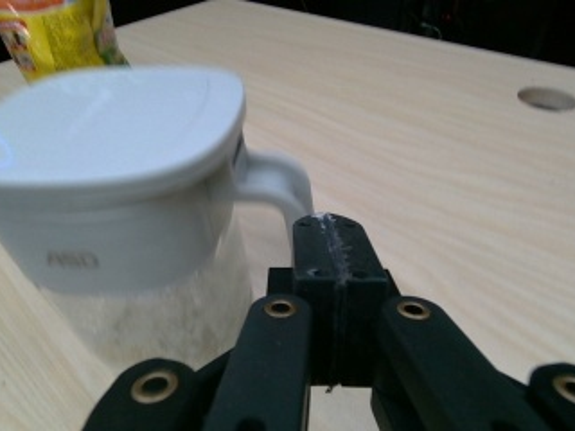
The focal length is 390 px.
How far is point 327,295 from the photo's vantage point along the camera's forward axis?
3.06 inches

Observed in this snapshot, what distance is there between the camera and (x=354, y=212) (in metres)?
0.25

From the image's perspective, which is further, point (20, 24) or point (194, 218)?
point (20, 24)

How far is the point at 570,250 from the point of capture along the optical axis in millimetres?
219

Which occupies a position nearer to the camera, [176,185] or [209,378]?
[209,378]

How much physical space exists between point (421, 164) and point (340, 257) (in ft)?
0.74

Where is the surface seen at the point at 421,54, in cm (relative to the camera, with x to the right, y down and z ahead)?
(15.1, -18.2, 44.1)

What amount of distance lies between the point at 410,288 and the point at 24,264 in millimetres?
172

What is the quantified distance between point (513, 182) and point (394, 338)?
0.25 metres

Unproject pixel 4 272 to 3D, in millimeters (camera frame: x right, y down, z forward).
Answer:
(-166, 33, 227)

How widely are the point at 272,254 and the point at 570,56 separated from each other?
1.47 metres

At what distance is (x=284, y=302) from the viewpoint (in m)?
0.07

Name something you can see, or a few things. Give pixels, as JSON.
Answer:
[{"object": "white handle", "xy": [279, 180]}]

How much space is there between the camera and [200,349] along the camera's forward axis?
168mm

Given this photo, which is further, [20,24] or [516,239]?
[20,24]

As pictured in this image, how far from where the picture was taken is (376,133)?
12.65 inches

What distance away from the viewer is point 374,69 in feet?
1.38

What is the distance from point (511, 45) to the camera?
126.4 centimetres
